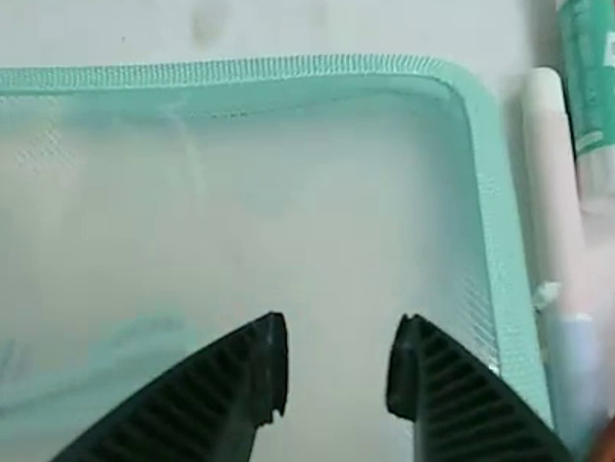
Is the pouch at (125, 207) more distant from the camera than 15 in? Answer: No
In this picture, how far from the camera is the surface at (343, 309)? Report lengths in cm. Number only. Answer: 19.2
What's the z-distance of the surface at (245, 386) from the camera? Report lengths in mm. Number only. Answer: 113
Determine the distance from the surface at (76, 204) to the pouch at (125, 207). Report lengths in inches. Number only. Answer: 0.6
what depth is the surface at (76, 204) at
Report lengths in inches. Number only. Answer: 8.0
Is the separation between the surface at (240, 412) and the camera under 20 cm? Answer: Yes
